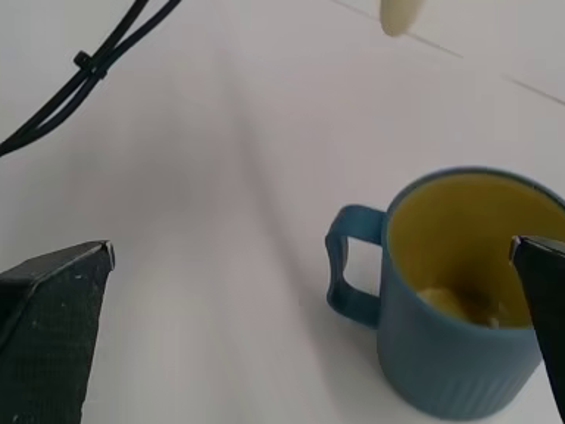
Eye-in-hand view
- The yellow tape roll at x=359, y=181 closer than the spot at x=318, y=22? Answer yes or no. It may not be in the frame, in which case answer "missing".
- missing
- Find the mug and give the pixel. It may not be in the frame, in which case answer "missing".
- x=467, y=284
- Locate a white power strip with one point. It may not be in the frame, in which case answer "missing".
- missing
